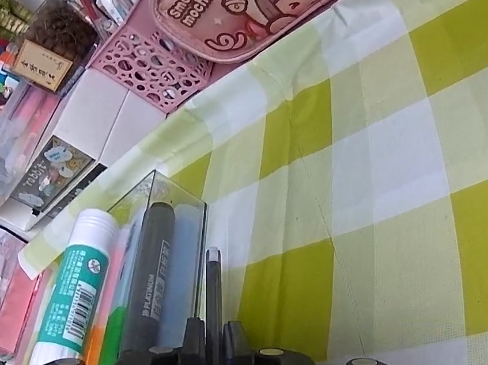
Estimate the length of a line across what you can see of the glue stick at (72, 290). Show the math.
Actual span ~ 2.7 cm
Edges: (54, 285), (97, 299)
Span in the image = sqrt((97 - 54)**2 + (299 - 285)**2) = 45 px
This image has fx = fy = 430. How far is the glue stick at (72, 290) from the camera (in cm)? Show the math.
Depth = focal length * actual span / span in the image = 430 * 2.7 / 45 = 25.8 cm
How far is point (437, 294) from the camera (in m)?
0.131
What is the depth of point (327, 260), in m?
0.180
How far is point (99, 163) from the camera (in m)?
0.376
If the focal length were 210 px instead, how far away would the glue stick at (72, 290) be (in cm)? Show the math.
Depth = focal length * actual span / span in the image = 210 * 2.7 / 45 = 12.6 cm
